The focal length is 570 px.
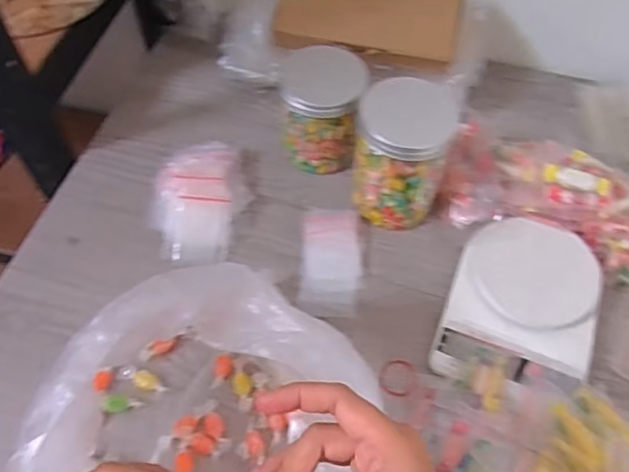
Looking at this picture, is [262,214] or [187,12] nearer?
[262,214]

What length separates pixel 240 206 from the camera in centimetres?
60.0

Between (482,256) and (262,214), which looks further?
(262,214)

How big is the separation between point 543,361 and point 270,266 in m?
0.266

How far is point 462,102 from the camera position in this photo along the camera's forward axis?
0.640 meters

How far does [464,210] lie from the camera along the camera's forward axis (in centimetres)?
57.2

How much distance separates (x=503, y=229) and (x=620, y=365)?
0.159m

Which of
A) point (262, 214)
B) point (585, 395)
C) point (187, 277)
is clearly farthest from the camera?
point (262, 214)

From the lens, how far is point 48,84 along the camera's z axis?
63.7 cm

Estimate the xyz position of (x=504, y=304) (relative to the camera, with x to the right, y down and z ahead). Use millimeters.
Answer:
(172, 62, 511)

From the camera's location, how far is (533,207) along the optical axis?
55.5 centimetres

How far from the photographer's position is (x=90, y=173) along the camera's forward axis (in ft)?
2.049

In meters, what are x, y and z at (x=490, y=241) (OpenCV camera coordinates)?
(0.171, 0.005, 0.545)

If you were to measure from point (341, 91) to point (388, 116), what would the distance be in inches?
3.37

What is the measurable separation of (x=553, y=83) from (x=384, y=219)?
316 mm

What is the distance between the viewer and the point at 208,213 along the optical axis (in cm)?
56.9

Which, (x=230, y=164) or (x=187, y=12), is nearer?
(x=230, y=164)

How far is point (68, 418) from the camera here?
0.357 meters

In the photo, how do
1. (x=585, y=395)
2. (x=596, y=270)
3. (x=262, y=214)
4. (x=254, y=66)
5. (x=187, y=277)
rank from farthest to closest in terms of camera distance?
(x=254, y=66), (x=262, y=214), (x=596, y=270), (x=585, y=395), (x=187, y=277)

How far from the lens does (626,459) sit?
41.3 centimetres

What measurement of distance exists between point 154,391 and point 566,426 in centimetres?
33.3

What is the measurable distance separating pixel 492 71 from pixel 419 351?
396mm

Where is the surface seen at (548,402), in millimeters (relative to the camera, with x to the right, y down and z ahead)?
(187, 134, 452)
